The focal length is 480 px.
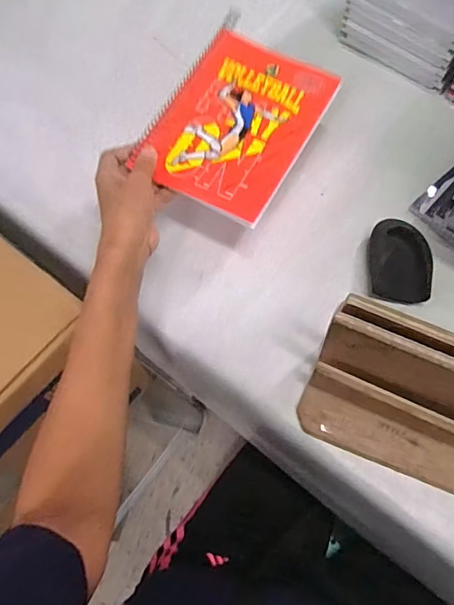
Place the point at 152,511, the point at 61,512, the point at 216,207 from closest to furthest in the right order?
the point at 61,512, the point at 216,207, the point at 152,511

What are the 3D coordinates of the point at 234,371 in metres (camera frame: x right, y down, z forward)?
(0.010, 0.065, 0.464)

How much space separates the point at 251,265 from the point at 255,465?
28.3cm

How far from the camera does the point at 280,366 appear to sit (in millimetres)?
459

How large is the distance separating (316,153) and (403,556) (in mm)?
455

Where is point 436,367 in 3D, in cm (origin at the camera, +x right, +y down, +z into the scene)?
(15.5, 4.8, 33.7)

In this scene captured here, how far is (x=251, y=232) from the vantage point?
51.4cm

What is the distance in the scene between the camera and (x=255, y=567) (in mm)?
565

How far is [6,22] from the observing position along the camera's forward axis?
0.630 meters

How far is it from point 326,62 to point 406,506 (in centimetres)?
53.1

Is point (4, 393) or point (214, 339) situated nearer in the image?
point (4, 393)

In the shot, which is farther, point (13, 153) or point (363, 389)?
point (13, 153)

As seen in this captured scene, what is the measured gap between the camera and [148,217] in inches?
16.99

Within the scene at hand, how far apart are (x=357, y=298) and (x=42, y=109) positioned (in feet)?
1.465

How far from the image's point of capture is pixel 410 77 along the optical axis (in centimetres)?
57.4

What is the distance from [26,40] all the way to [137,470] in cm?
90.6

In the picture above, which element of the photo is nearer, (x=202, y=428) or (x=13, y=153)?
(x=13, y=153)

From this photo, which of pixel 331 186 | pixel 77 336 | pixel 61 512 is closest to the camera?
pixel 61 512

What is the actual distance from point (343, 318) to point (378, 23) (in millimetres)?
423

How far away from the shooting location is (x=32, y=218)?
55.5 cm

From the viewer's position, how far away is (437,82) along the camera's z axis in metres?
0.558

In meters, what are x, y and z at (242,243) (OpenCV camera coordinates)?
(0.020, -0.064, 0.512)

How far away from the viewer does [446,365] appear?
0.331m
